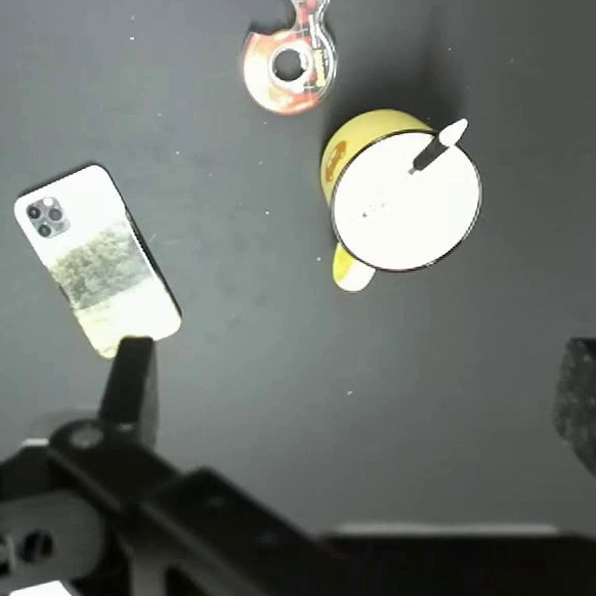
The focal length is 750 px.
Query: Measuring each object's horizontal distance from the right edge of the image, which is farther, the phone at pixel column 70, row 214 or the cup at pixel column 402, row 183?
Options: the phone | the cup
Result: the phone
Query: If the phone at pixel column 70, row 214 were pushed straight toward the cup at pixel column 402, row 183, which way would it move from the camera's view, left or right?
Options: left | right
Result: right
